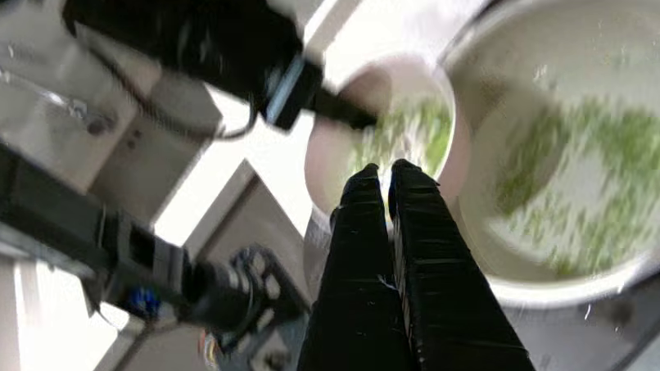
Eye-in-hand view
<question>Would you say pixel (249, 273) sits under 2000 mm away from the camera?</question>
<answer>yes</answer>
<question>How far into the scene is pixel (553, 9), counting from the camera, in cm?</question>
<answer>38.3 cm</answer>
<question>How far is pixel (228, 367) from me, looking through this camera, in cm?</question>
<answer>69.4 cm</answer>
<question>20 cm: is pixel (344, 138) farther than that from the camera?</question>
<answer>yes</answer>
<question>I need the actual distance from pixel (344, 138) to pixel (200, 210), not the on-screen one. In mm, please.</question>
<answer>620 mm</answer>
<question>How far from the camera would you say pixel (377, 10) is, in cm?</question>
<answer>78.8 cm</answer>
